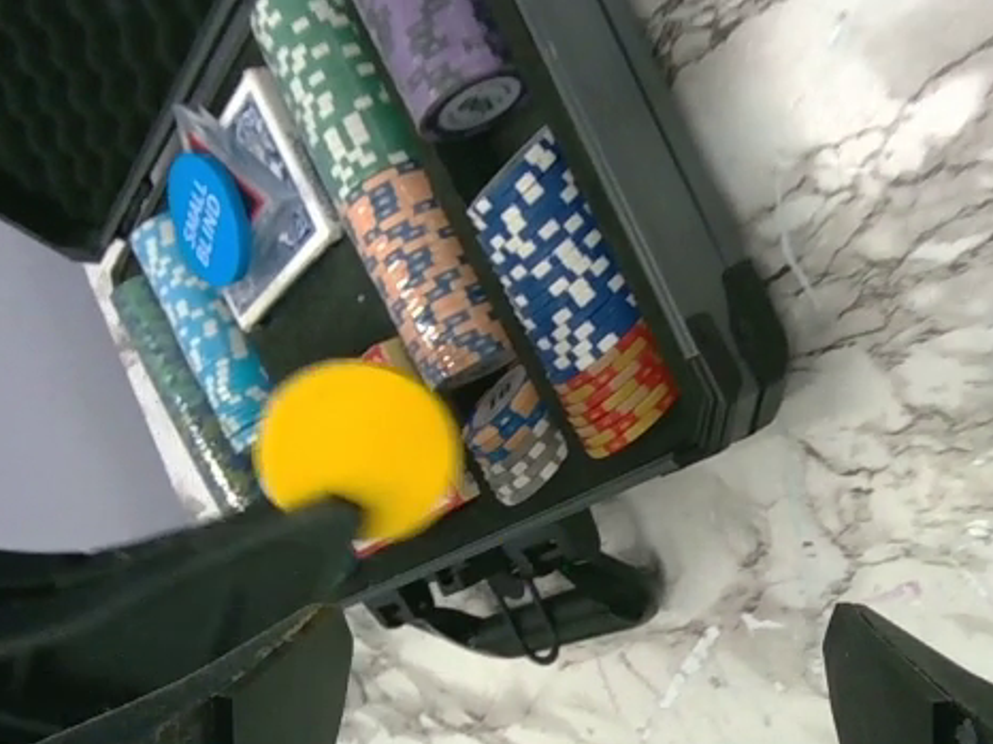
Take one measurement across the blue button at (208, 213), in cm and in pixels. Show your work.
Real span ≈ 4.8 cm
Opposite edges: (193, 153), (228, 285)
Span in pixels = √((228 - 193)² + (285 - 153)²) = 137 px
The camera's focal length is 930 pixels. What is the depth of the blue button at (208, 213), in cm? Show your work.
Distance from the camera = focal length · real span / span in pixels = 930 · 4.8 / 137 = 32.6 cm
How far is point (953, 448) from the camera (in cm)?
27.3
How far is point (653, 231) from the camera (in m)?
0.255
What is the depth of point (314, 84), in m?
0.290
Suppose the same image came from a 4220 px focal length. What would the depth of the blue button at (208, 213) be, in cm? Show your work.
Distance from the camera = focal length · real span / span in pixels = 4220 · 4.8 / 137 = 147.9 cm
